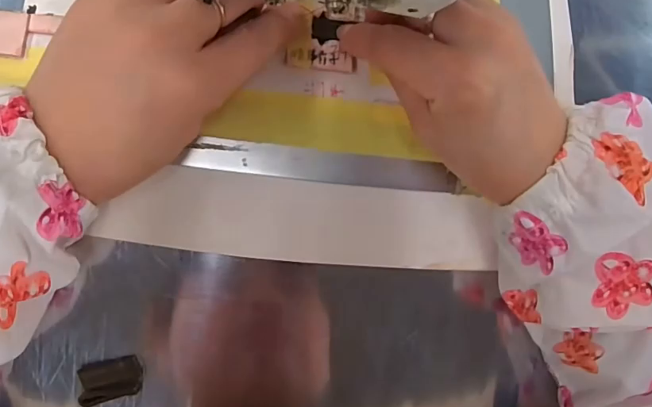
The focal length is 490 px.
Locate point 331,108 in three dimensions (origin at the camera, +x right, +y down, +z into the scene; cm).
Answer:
(0.3, -4.3, 21.9)

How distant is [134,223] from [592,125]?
201 mm

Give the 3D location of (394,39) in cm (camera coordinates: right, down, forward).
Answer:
(2.7, -6.2, 17.8)

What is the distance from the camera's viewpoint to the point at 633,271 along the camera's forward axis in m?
0.181

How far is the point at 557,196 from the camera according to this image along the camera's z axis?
0.179 meters

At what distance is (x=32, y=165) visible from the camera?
5.53 inches

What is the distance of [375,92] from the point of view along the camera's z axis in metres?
0.225

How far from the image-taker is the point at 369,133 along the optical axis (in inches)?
8.75

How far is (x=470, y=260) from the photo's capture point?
0.777ft

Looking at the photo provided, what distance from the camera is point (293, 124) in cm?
21.6

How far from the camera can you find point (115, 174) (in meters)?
0.160

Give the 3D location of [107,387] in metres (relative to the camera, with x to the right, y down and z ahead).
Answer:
(-0.095, 0.089, 0.197)

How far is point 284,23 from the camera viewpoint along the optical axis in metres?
0.196
